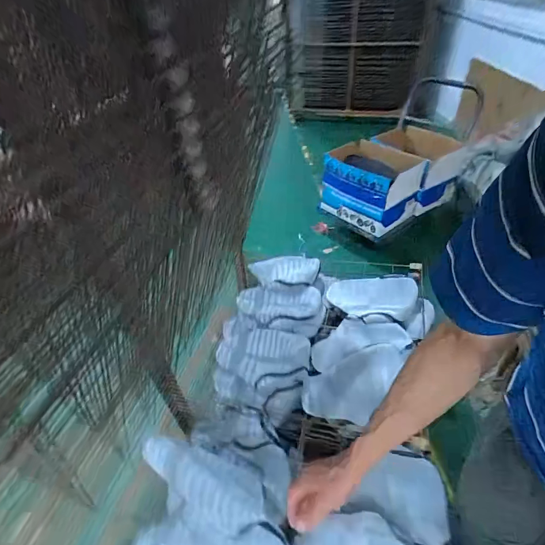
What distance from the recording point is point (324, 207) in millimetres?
2035

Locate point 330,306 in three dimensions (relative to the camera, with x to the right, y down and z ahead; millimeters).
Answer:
(199, 116, 1149)

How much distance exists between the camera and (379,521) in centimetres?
64.0

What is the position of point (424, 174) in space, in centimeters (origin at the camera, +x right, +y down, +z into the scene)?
(79.5, -51.1, 172.9)

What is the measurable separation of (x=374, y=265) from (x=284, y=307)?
1.202 feet

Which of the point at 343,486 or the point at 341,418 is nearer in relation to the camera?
the point at 343,486

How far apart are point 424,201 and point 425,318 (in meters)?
1.05

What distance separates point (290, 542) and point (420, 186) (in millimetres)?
1636

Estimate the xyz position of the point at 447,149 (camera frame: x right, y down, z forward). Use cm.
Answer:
(113.7, -79.9, 214.8)

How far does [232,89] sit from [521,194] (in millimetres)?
806

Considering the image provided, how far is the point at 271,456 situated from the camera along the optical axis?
2.672ft

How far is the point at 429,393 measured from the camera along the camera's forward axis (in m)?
0.44

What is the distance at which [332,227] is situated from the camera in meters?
2.13

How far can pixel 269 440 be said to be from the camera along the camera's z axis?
893 mm

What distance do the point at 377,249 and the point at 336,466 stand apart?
1.63m

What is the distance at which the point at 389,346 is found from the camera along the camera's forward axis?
90.9cm

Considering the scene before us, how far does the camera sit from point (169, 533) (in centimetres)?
72.3

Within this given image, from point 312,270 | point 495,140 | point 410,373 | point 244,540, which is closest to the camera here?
point 410,373

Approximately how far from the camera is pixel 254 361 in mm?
1000

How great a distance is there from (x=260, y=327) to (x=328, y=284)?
29.1 centimetres

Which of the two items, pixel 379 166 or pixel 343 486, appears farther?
pixel 379 166

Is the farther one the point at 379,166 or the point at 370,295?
the point at 379,166

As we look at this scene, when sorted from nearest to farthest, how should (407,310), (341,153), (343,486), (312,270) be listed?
1. (343,486)
2. (407,310)
3. (312,270)
4. (341,153)
